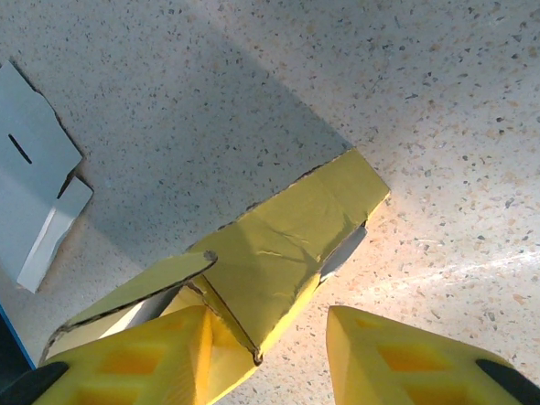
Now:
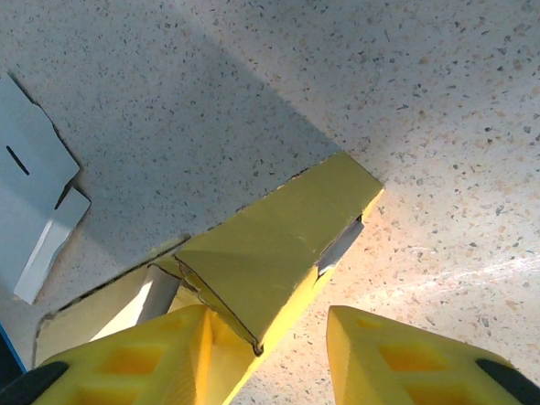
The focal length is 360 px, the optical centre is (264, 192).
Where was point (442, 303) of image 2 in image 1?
[448, 296]
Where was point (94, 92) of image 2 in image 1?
[97, 80]
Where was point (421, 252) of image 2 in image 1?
[427, 245]
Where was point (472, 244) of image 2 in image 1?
[480, 237]
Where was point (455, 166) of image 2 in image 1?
[464, 157]
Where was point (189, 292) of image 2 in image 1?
moved
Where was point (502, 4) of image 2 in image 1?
out of view
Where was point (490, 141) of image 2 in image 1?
[501, 131]
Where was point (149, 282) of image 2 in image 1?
moved
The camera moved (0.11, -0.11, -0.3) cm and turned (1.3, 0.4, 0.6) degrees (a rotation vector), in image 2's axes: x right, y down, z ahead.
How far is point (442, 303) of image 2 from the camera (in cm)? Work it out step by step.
Same point in image 1: (448, 296)
Lens distortion: small
With the camera's turn undone = (448, 296) rotated by (-1.3, -0.4, -0.6) degrees = (447, 303)
Disparity in x = 447 - 442 = 5 px, too small to triangulate
Estimated depth ≈ 19.2 cm
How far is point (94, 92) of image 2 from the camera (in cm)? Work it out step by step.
Same point in image 1: (97, 80)
Lens distortion: small
With the camera's turn undone = (97, 80) rotated by (-1.3, -0.4, -0.6) degrees = (94, 90)
Disparity in y = 90 - 92 = -2 px, too small to triangulate
Estimated depth ≈ 29.2 cm
